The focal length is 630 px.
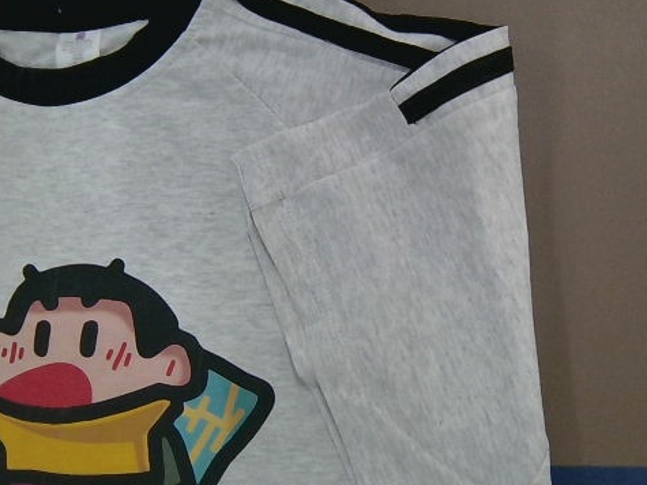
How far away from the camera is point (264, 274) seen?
33.0 centimetres

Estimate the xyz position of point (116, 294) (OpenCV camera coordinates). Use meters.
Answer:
(-0.111, 0.028, 0.347)

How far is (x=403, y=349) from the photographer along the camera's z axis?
305mm

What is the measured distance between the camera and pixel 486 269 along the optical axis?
290 millimetres

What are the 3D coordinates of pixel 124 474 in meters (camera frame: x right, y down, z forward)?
(-0.104, 0.122, 0.334)

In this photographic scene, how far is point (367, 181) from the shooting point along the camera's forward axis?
320 mm

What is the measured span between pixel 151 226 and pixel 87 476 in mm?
136

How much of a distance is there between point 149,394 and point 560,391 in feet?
0.688

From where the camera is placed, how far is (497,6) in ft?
1.061

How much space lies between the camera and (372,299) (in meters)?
0.312

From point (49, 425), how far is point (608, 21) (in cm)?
35.9

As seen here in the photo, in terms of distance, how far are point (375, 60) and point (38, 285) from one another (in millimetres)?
220

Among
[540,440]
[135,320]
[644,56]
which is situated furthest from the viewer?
[135,320]

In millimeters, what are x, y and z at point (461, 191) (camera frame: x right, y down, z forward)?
(66, -24, 297)

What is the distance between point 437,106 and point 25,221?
236 mm

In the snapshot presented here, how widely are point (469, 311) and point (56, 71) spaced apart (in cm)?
26.4

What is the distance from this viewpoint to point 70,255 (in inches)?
14.01

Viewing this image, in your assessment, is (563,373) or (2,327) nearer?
(563,373)

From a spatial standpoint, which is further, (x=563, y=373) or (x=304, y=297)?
(x=304, y=297)

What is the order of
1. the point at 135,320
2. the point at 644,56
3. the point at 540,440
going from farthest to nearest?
1. the point at 135,320
2. the point at 644,56
3. the point at 540,440

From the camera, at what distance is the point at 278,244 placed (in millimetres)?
328

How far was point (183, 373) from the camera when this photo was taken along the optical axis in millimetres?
334

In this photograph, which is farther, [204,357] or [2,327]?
[2,327]
